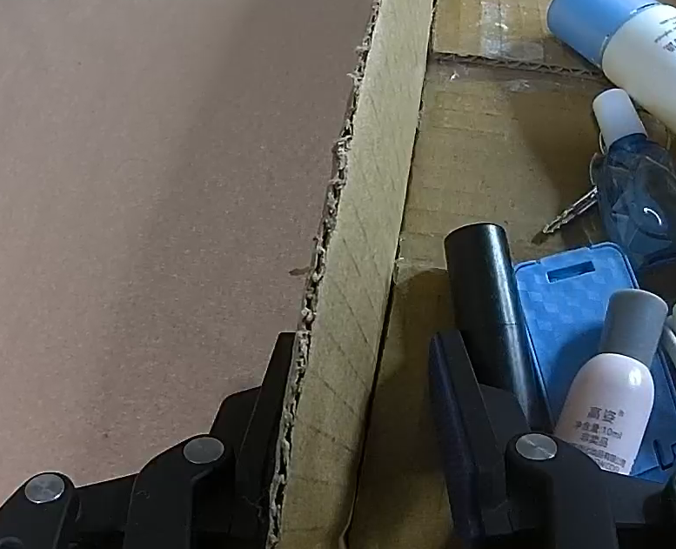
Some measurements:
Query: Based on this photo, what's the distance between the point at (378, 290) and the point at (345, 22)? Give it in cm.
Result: Around 12.4 centimeters.
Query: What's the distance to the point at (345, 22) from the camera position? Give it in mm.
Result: Around 196 millimeters.
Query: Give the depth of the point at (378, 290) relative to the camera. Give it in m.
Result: Around 0.127 meters.
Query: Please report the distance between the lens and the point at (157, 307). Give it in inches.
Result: Around 6.0 inches.
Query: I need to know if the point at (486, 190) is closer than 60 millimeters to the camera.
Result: No.
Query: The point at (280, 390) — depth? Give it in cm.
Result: Around 9.5 centimeters.
